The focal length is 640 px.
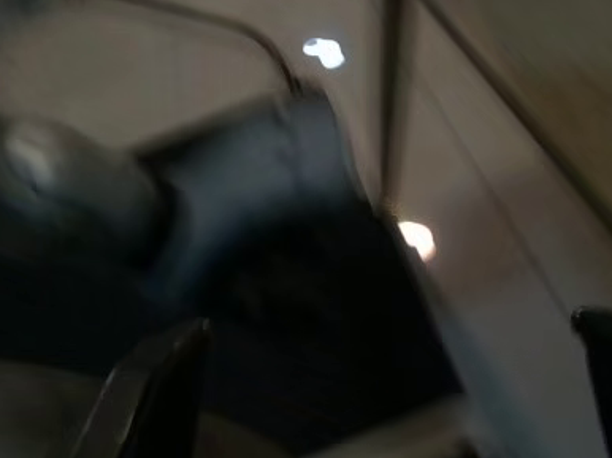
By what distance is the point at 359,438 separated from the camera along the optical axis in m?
0.856

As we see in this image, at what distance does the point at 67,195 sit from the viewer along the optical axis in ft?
1.099

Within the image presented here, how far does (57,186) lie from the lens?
332mm

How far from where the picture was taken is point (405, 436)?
2.782ft

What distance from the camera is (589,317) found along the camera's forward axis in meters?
0.099

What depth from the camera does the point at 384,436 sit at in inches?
33.55

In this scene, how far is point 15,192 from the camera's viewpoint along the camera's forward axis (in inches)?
12.83

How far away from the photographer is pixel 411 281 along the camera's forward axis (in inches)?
36.02
